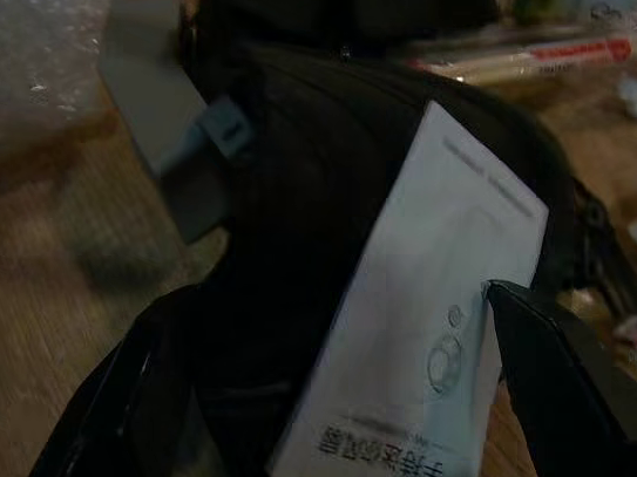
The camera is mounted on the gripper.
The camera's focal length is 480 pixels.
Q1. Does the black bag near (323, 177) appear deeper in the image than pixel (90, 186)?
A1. No

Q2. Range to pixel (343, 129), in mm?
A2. 97mm from the camera.

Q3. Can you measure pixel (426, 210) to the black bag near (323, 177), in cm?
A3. Somewhere around 2.4cm.

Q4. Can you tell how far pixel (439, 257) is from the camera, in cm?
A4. Looks like 10.3cm.

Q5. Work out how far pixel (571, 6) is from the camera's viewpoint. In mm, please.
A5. 156mm or so.

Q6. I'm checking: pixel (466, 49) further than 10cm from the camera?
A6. Yes

